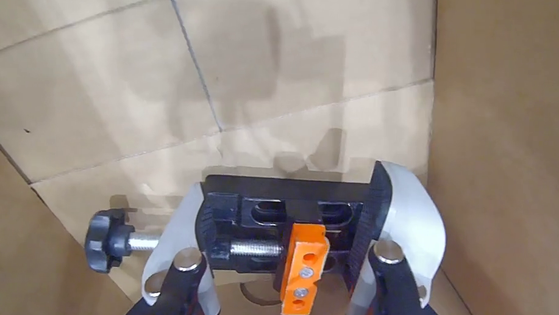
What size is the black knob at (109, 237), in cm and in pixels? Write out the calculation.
True size ≈ 3.4 cm
Endpoints: (103, 272), (114, 209)
Size in pixels = √((114 − 103)² + (272 − 209)²) = 64 px
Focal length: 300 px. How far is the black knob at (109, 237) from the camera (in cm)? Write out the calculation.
Distance from the camera = focal length × true size ÷ size in pixels = 300 × 3.4 ÷ 64 = 15.9 cm
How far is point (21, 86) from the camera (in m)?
0.130
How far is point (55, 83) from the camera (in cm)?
13.1
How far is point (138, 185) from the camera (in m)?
0.167
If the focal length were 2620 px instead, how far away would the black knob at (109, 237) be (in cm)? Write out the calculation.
Distance from the camera = focal length × true size ÷ size in pixels = 2620 × 3.4 ÷ 64 = 139.2 cm
